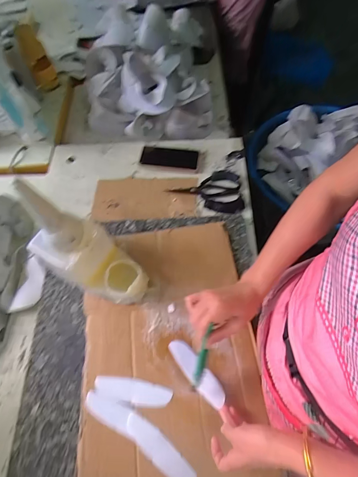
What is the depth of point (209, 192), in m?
0.76
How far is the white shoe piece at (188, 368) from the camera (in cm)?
53.6
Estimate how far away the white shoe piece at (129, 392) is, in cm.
53.3
